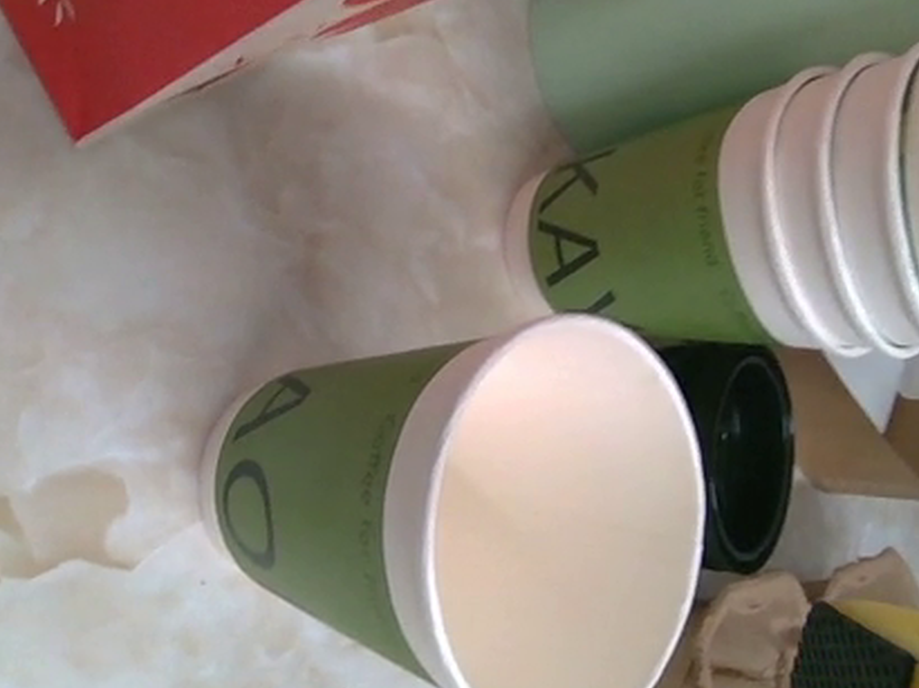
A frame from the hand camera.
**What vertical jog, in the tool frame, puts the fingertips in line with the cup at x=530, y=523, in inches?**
down 3.1

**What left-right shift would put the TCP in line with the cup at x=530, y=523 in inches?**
right 1.7

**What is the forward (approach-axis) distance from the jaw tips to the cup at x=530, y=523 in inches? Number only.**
4.6

